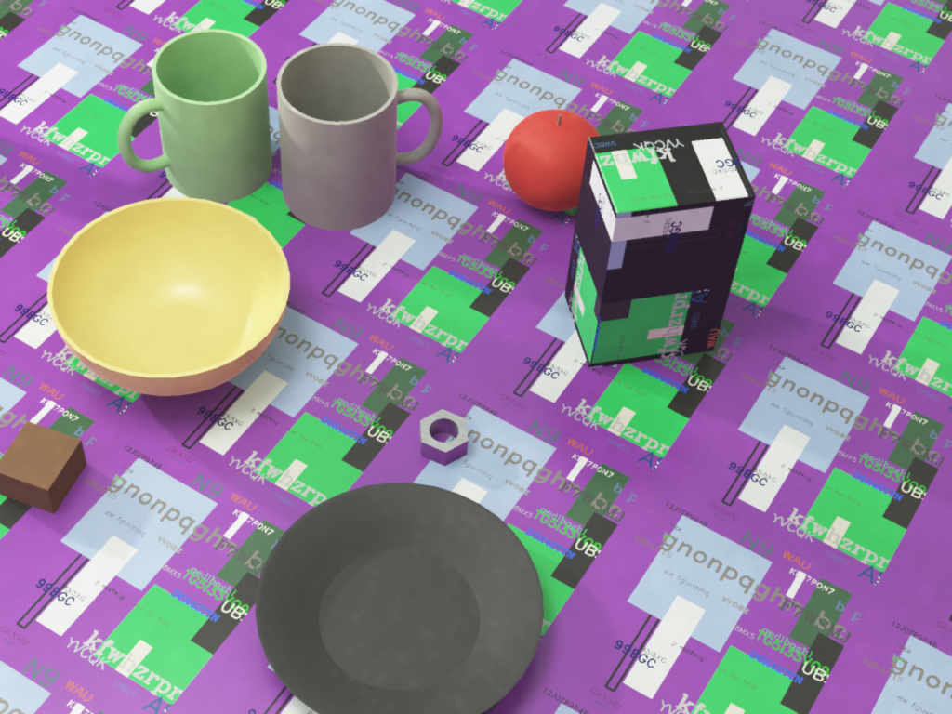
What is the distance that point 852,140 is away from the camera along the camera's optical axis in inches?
52.89

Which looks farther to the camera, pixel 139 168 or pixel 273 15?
pixel 273 15

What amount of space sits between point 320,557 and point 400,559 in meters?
0.053

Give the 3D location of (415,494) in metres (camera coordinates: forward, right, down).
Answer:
(1.075, -0.041, 0.092)

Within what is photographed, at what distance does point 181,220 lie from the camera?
1182 mm

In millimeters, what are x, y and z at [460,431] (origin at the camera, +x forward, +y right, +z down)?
(1114, -11, 52)

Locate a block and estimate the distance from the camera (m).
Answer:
(41, 467), 1.063 m

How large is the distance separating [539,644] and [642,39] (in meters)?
0.606

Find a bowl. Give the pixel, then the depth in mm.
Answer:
(169, 295), 1191 mm

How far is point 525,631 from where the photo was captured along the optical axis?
3.335 ft

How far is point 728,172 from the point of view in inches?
42.35

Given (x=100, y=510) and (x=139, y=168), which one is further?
(x=139, y=168)

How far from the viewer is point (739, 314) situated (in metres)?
1.217

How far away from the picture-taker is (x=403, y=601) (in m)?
1.042

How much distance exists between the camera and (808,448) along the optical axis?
1142 mm

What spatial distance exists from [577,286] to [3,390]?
1.366 feet

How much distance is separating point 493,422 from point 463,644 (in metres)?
0.180

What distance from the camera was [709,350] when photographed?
3.906 feet

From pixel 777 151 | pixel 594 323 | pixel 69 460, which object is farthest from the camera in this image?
pixel 777 151
